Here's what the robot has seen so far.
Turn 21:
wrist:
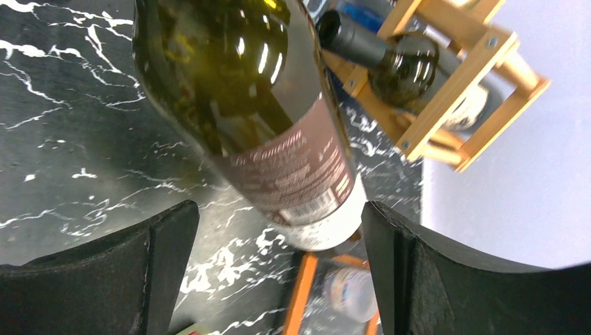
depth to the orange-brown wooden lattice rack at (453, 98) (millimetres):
254
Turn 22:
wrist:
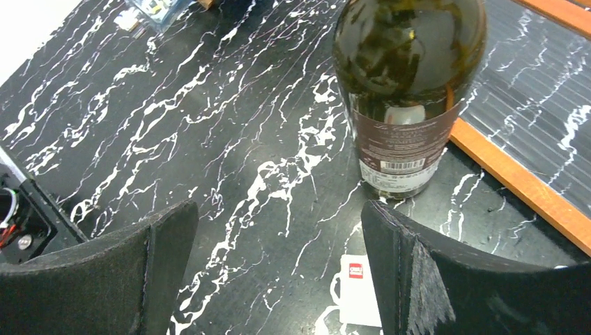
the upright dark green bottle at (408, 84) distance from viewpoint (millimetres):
140
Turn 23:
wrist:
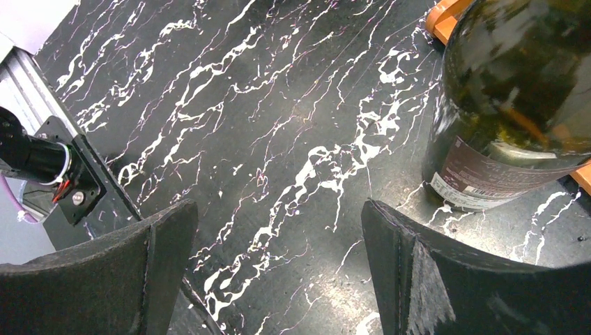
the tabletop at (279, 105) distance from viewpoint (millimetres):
356
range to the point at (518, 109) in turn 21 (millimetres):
319
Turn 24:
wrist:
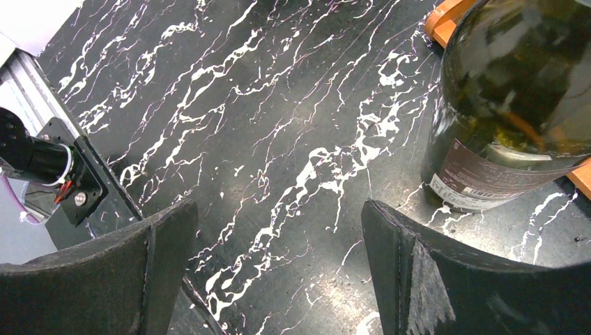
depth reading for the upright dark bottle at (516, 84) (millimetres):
102
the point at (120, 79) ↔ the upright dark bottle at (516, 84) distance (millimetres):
520
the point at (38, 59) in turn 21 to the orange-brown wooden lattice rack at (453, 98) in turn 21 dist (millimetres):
336
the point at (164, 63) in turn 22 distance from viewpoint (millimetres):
468
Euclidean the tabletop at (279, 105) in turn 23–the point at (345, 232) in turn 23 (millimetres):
165
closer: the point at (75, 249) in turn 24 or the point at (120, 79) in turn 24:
point at (75, 249) in turn 24
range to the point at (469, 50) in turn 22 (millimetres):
132
